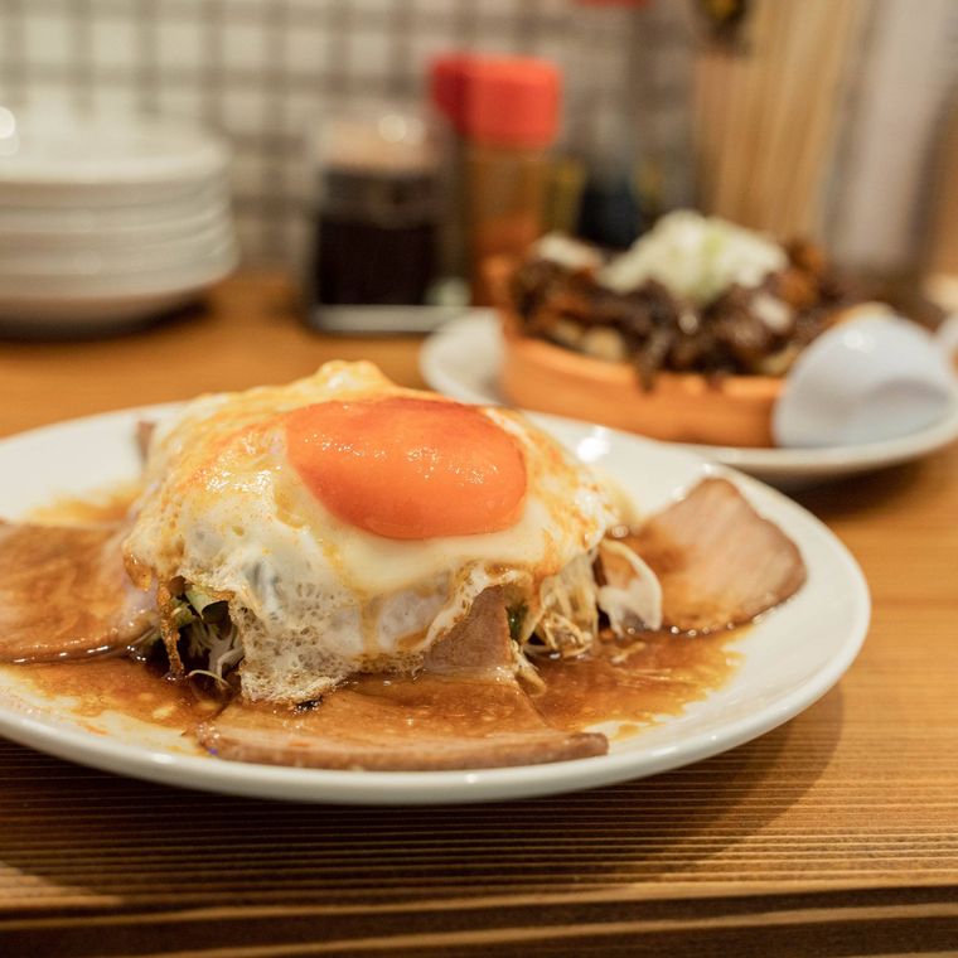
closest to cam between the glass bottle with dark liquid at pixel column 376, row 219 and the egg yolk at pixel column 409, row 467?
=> The egg yolk is in front.
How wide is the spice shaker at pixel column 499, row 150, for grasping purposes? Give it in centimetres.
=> Around 4 centimetres across.
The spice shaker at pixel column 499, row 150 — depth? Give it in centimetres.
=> That's 66 centimetres.
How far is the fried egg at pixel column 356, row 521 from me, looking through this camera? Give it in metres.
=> 0.33 metres from the camera.
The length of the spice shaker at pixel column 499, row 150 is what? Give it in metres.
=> 0.09 metres.
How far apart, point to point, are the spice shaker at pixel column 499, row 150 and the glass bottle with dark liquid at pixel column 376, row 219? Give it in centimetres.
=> Best guess: 6 centimetres.
